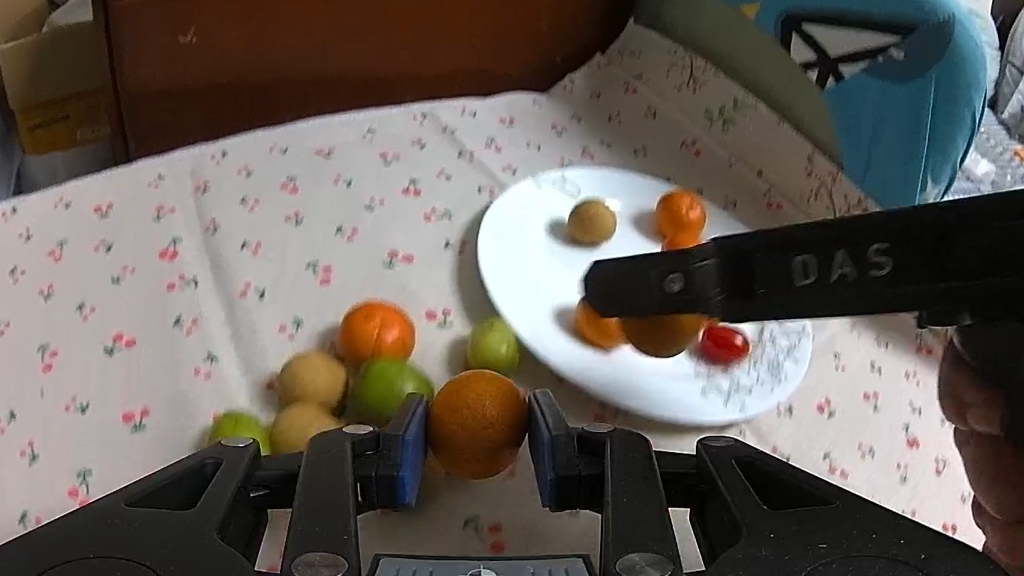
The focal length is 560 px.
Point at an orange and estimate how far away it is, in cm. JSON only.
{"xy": [480, 410], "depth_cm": 14.0}
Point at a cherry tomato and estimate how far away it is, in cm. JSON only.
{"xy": [723, 343], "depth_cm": 26.7}
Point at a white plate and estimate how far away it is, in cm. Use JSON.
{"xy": [529, 266], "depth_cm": 30.4}
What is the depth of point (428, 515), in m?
0.197
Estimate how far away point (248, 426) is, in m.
0.187
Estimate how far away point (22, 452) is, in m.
0.169
